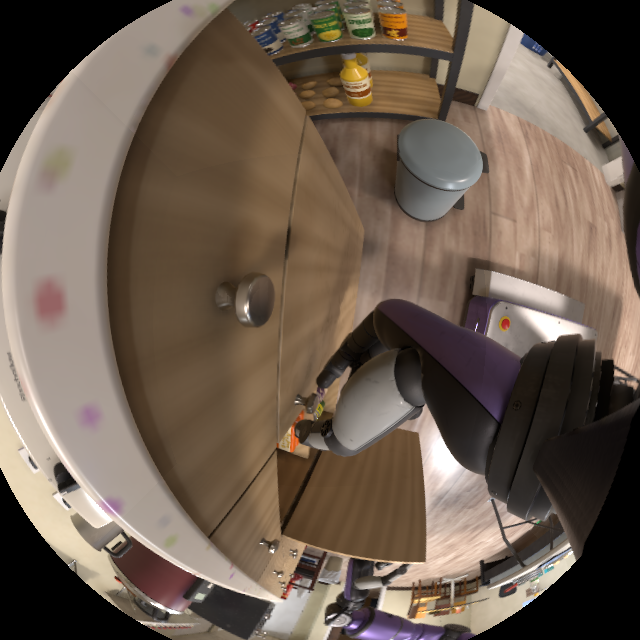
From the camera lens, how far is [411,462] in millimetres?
629

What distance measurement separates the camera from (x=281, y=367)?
217 mm

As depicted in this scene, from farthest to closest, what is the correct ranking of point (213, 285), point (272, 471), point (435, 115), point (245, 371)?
point (435, 115) → point (272, 471) → point (245, 371) → point (213, 285)

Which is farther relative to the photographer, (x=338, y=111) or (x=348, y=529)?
(x=338, y=111)

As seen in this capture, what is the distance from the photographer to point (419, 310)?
147 mm

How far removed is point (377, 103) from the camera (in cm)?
52.5

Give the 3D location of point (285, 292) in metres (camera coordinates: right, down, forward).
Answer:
(-0.033, -0.026, 0.199)

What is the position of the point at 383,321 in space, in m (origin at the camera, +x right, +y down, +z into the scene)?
(0.054, 0.001, 0.176)

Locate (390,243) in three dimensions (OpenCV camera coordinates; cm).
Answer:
(28.7, -31.2, 79.5)

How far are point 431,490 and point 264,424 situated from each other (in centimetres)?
148.8

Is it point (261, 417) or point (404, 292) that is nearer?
point (261, 417)

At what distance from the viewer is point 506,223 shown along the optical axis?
1.995ft

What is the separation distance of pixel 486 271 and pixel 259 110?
786mm

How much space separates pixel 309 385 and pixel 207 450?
0.235 meters

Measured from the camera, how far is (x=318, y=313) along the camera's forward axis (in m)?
0.319

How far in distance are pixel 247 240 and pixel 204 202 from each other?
4.5 cm

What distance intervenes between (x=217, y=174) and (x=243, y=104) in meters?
0.058

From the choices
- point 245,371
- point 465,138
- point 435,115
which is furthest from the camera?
point 435,115

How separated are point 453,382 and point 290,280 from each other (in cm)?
16.7

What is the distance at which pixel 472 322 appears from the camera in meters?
0.616

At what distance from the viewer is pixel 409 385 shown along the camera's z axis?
11.2cm

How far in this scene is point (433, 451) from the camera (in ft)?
2.938

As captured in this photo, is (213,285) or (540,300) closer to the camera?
(213,285)
